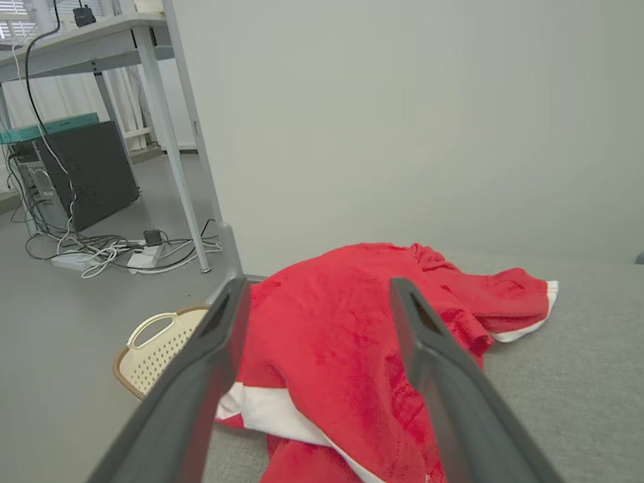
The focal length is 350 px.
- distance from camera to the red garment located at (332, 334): 0.220 m.
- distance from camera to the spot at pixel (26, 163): 1.358 m.
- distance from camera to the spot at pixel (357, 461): 0.161 m.
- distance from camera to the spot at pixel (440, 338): 0.077 m.
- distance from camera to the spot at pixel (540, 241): 0.701 m.
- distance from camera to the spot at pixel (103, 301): 1.144 m.
